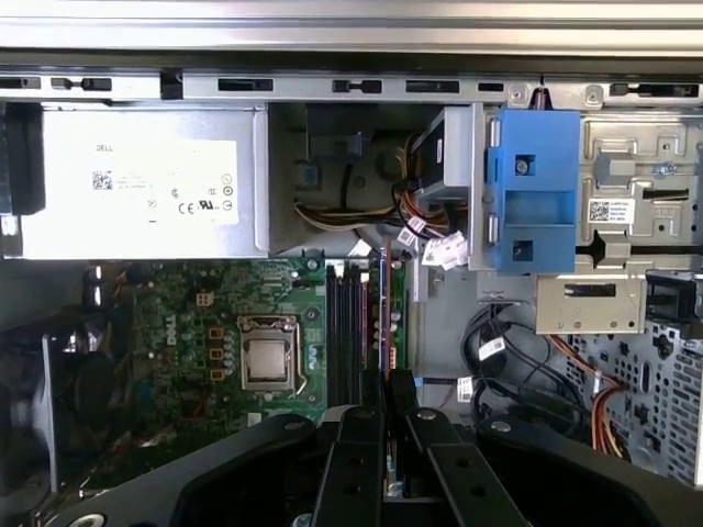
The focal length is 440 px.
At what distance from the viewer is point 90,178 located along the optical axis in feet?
0.731

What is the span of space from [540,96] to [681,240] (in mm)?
110

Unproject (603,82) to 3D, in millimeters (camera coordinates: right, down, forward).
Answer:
(127, -94, 218)

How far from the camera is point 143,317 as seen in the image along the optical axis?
374 millimetres

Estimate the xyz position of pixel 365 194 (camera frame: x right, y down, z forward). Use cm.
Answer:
(1.1, -6.4, 37.7)

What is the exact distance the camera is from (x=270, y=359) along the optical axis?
14.74 inches

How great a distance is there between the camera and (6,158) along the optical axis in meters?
0.211

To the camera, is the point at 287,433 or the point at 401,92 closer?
the point at 287,433

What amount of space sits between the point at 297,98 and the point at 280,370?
24.0 centimetres

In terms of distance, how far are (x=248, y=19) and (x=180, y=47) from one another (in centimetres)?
3.5

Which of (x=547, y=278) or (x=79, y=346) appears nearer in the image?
(x=547, y=278)

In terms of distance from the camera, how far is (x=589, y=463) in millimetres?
91

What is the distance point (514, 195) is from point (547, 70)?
62 mm

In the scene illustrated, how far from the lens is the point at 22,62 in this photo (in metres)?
0.204

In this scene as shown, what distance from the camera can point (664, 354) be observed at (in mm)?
274

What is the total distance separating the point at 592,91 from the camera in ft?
0.714

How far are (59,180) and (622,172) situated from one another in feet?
0.955

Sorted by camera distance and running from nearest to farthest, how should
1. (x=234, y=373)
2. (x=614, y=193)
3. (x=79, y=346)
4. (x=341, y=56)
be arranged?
(x=341, y=56)
(x=614, y=193)
(x=79, y=346)
(x=234, y=373)

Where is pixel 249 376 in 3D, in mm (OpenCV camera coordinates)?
(-89, 93, 375)

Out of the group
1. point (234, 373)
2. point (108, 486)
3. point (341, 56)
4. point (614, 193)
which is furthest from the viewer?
point (234, 373)

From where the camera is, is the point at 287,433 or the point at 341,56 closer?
the point at 287,433

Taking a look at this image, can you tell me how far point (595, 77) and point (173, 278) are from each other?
13.13 inches

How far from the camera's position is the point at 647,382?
0.291 m
